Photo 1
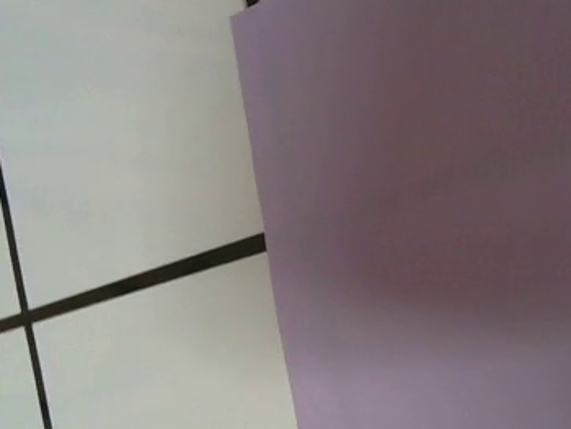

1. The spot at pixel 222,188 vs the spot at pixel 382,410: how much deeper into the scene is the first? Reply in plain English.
The spot at pixel 222,188 is 0.9 in farther back.
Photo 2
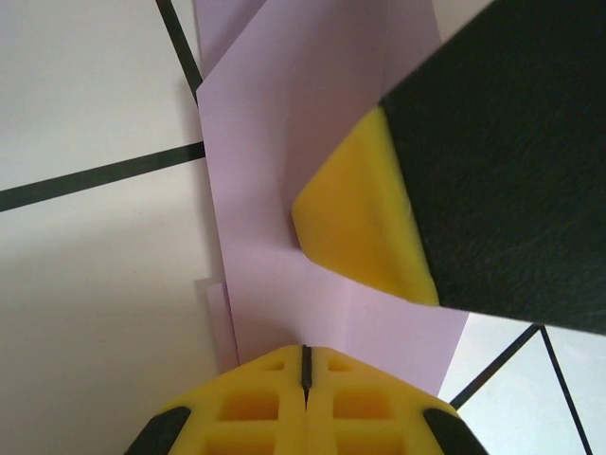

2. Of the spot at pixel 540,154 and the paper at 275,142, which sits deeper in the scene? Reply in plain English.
Looks like the paper at 275,142.
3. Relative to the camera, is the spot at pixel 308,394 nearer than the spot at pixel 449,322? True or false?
True
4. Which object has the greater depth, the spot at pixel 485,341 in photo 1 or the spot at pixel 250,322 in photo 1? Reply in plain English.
The spot at pixel 250,322 in photo 1 is farther.
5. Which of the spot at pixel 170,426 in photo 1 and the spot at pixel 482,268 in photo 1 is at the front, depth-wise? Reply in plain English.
Looks like the spot at pixel 482,268 in photo 1.
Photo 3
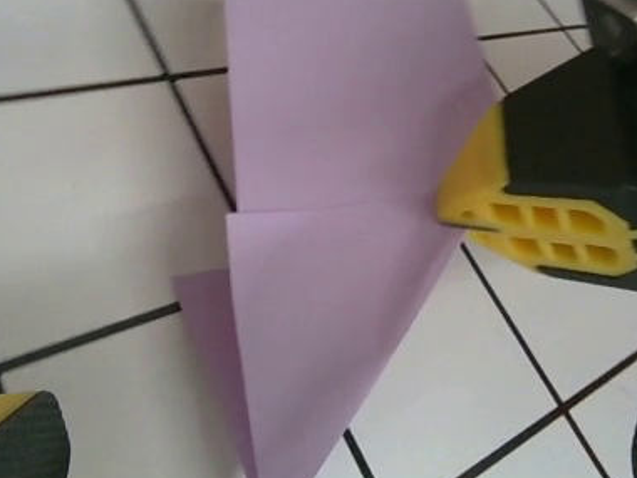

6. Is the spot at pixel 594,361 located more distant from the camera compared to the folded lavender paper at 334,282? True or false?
True
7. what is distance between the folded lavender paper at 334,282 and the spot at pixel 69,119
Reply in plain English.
~4.8 in
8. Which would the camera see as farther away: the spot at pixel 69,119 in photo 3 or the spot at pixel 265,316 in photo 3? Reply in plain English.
The spot at pixel 69,119 in photo 3 is more distant.
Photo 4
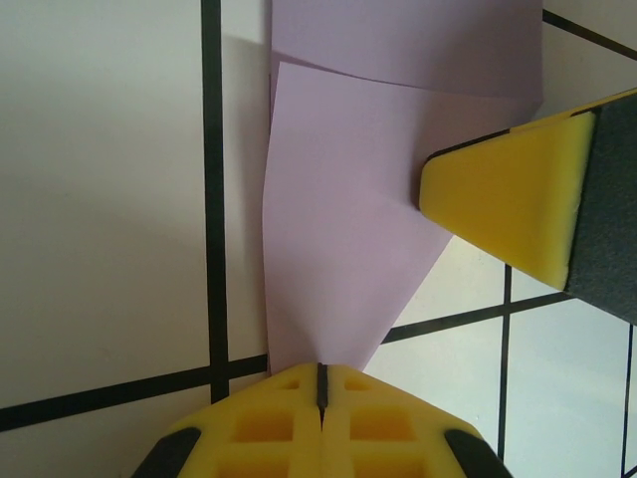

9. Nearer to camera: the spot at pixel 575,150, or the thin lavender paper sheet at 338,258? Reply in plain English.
Looks like the spot at pixel 575,150.
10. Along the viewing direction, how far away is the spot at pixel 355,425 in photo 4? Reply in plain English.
About 2.8 in.
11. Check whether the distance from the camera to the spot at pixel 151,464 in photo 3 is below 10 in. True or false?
True
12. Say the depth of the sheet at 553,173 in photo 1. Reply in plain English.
It's about 3.7 in away.
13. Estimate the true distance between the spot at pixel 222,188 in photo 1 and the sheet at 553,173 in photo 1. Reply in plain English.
They're about 2.7 in apart.
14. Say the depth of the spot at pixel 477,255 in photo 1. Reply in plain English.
Around 4.0 in.
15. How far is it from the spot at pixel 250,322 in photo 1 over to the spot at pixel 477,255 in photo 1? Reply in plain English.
Close to 2.0 in.
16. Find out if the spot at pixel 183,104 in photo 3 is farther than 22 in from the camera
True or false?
False
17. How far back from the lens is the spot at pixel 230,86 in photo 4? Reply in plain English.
3.2 in, roughly.
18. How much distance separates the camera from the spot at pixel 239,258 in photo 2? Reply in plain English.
3.7 in.
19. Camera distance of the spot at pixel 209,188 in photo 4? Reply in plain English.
I'd estimate 3.1 in.
